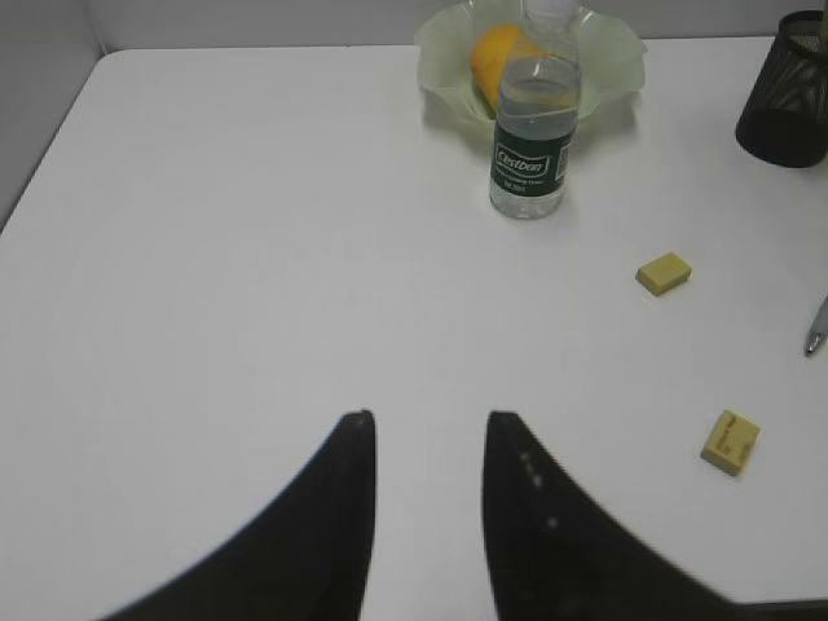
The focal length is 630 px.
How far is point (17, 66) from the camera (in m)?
0.530
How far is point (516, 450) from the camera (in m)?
0.100
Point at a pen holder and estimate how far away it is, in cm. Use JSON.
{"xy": [783, 123], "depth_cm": 52.5}
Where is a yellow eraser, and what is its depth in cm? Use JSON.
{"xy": [729, 446], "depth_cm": 36.4}
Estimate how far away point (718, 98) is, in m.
0.612
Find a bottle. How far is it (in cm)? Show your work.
Location: (541, 74)
Edges: (499, 103), (578, 113)
Apparent size = sqrt((578 - 499)**2 + (113 - 103)**2) = 80 px
True size ~ 5.5 cm
Depth = focal length * true size / apparent size = 630 * 5.5 / 80 = 43.3 cm
